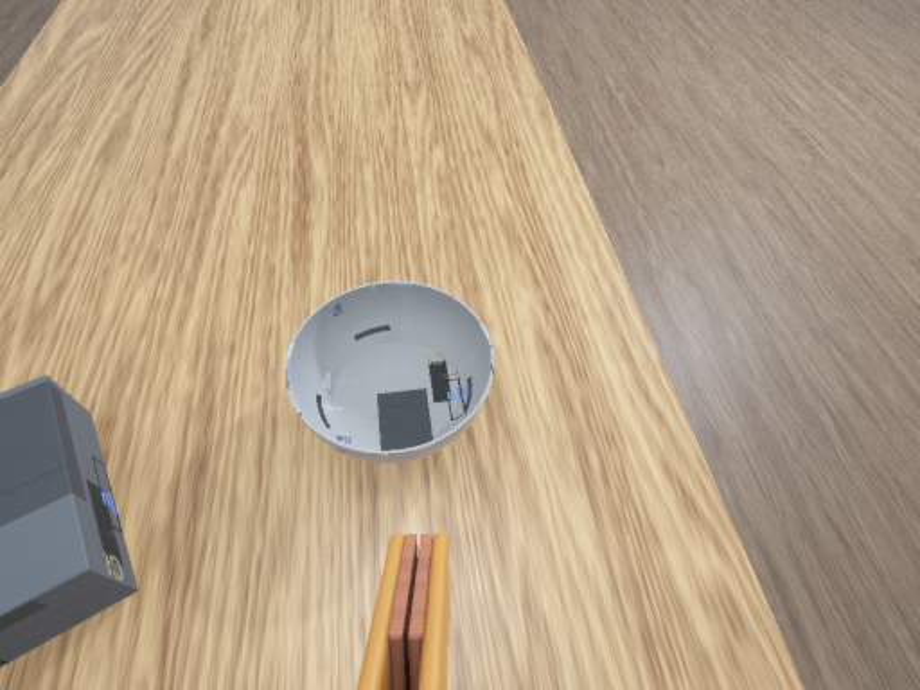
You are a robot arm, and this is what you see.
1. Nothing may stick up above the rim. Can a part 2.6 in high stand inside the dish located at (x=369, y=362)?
no
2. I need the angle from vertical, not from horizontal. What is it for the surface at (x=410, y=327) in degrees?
42 deg
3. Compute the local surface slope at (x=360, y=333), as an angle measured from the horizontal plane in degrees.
50 deg
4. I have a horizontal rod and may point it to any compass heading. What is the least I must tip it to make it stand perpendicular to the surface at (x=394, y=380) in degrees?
90 deg
